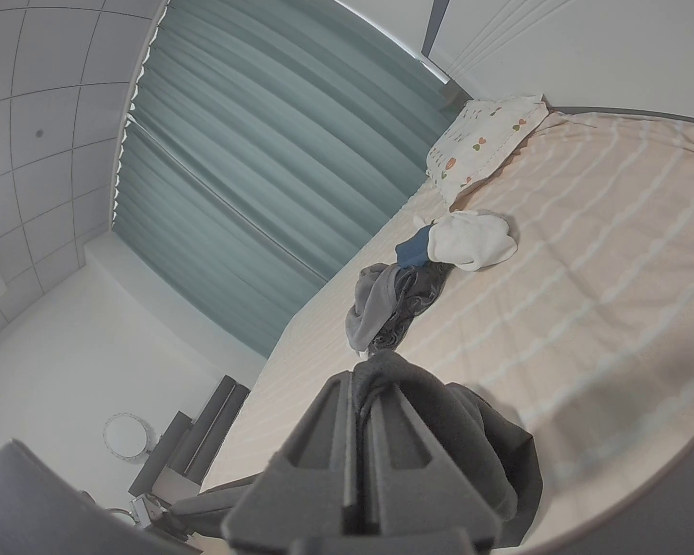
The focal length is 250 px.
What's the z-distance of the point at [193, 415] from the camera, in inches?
Seen from the camera, the point at [193, 415] lies at a depth of 96.9 in.
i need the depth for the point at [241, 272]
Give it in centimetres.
In this image, the depth of the point at [241, 272] is roughly 238.4 cm.
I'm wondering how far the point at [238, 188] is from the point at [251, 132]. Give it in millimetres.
The direct distance between the point at [251, 132] and the point at [238, 188] works out to 480 mm.
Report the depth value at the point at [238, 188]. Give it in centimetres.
In camera coordinates, the point at [238, 188] has a depth of 186.7 cm.
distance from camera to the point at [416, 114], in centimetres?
The point at [416, 114] has a depth from the camera of 132.7 cm.
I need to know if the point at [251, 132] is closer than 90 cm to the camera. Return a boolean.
false
